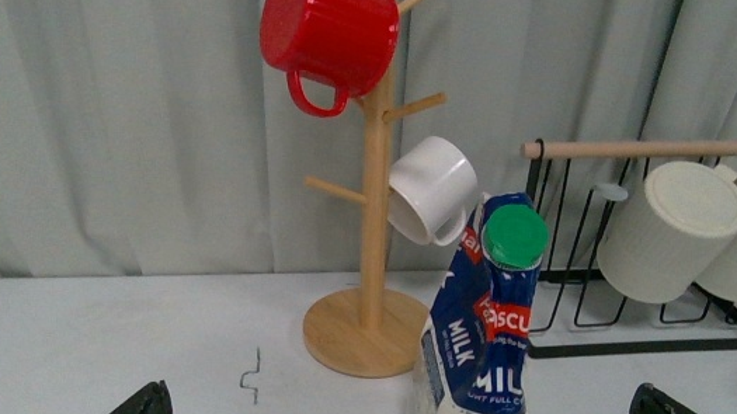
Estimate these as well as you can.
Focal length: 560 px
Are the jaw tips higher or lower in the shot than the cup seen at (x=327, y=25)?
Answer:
The jaw tips are lower in the shot.
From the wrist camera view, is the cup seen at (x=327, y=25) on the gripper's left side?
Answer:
yes
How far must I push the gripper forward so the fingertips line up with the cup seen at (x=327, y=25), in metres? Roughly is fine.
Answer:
0.28 m from the fingertips.
